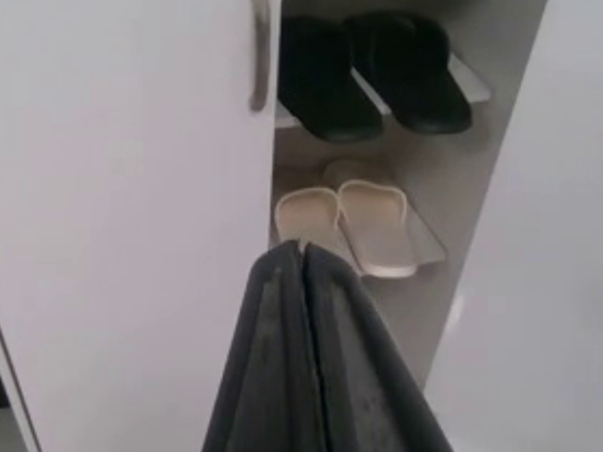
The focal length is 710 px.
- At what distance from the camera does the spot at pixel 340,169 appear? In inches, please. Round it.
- Approximately 32 in
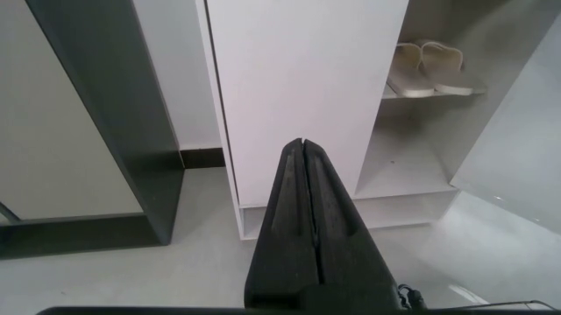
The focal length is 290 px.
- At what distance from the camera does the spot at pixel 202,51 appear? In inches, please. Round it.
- Approximately 23 in
